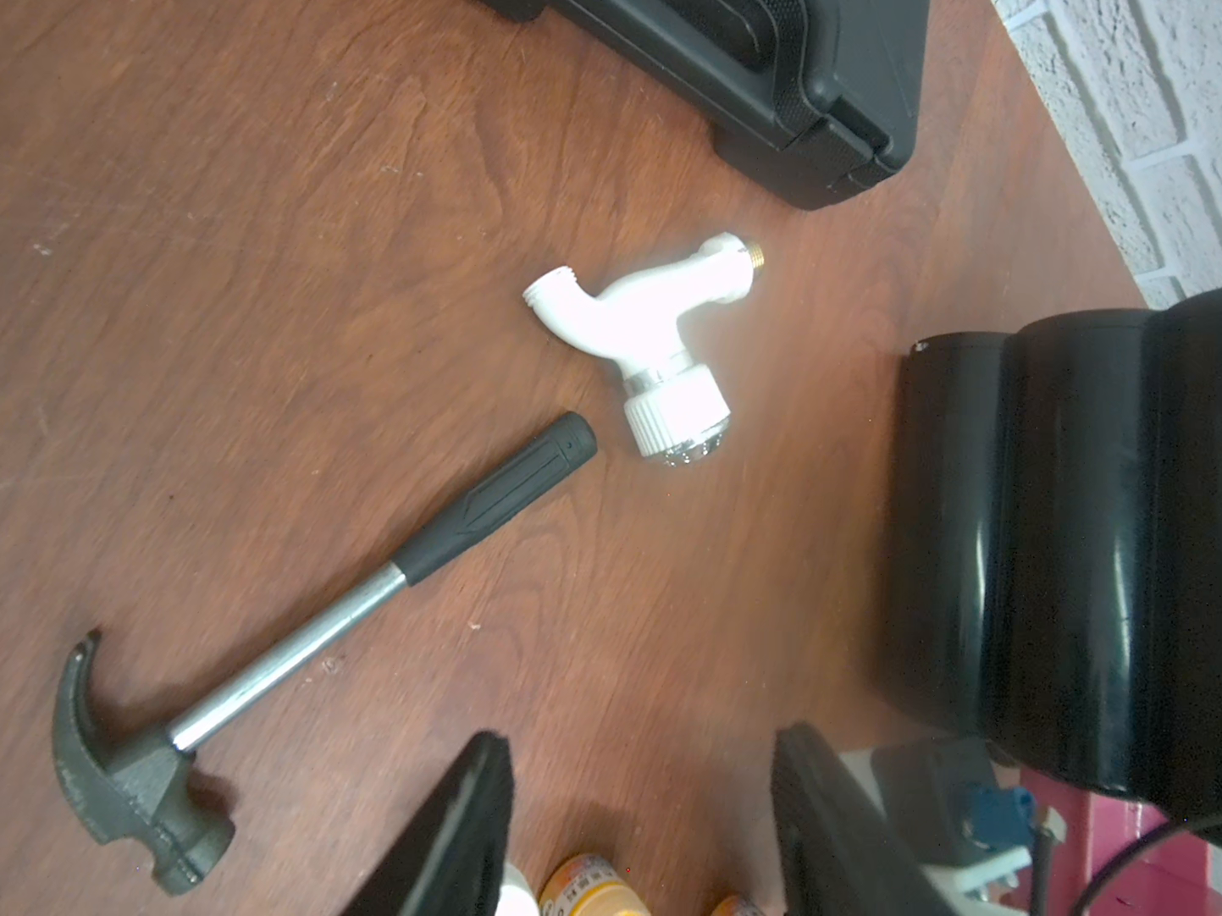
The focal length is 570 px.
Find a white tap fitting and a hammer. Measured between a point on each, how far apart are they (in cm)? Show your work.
White tap fitting: pixel (623, 325), depth ≈ 21.1 cm
Hammer: pixel (121, 780), depth ≈ 13.6 cm
Difference across the image ≈ 16.4 cm
Depth difference = 21.1 - 13.6 = 7.5 cm
Distance = √(difference across the image² + depth difference²) = √(16.4² + 7.5²) = 18.0 cm
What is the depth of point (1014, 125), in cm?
43.9
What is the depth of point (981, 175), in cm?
41.1
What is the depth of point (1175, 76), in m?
0.44
